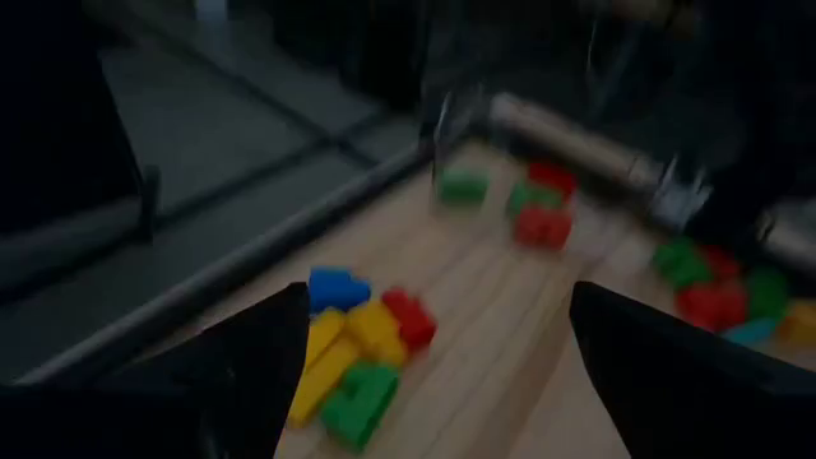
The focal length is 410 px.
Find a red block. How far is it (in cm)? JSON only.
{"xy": [417, 324], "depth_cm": 36.2}
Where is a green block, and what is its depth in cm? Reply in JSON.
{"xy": [352, 412], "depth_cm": 30.1}
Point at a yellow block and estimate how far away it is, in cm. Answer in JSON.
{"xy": [372, 325], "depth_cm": 35.5}
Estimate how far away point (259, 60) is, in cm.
263.9
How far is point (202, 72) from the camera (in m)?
2.41
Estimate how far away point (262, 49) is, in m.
2.77
